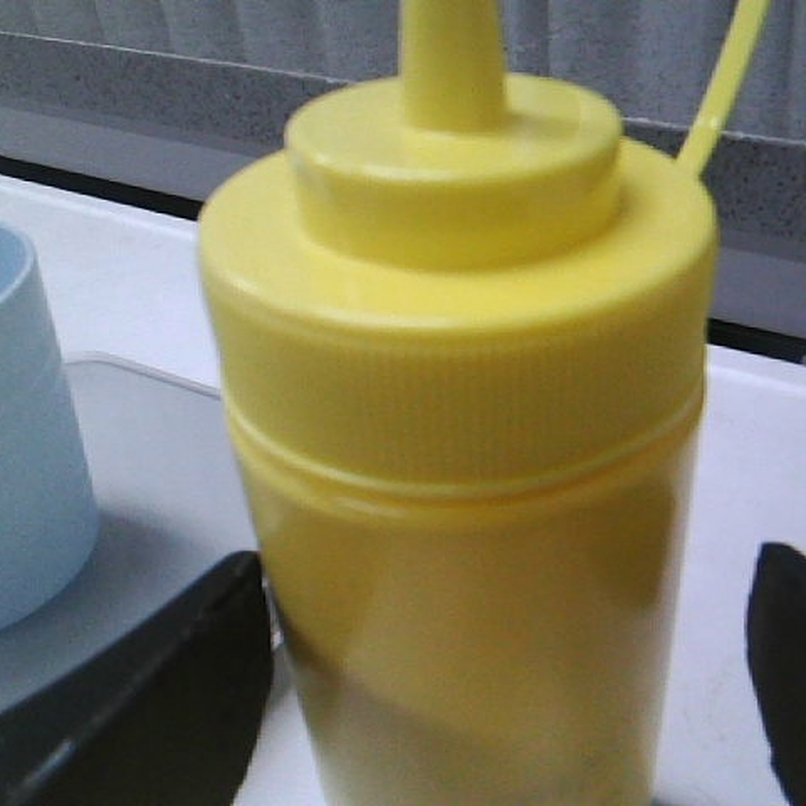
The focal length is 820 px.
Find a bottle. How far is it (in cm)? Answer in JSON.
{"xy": [464, 387], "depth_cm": 7.8}
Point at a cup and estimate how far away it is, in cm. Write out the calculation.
Pixel: (17, 487)
Opposite edges: (36, 261), (36, 610)
Span in pixels = 610 - 261 = 349 px
Physical span ≈ 8.6 cm
Depth = focal length * physical span / span in pixels = 820 * 8.6 / 349 = 20.2 cm
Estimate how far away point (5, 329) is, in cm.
17.0
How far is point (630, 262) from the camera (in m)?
0.087
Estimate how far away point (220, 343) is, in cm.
8.8
